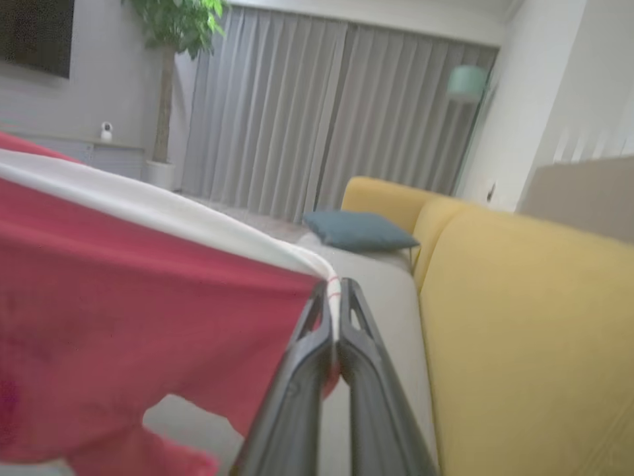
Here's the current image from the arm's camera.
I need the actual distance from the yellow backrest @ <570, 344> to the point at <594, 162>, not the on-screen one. 91.8 cm
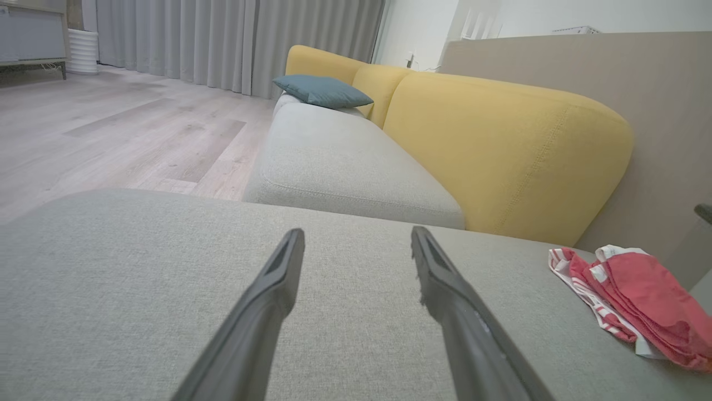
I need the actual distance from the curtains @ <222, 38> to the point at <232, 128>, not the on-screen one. 181.5 cm
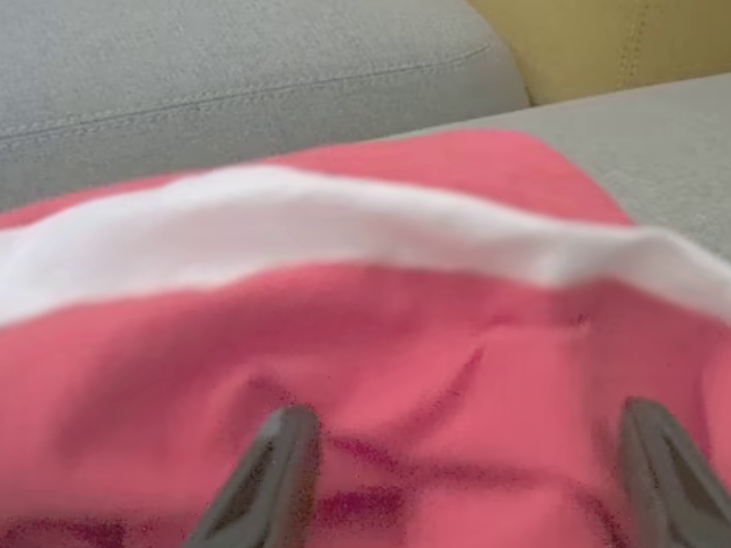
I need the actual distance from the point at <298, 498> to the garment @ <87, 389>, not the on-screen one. 3.2 cm
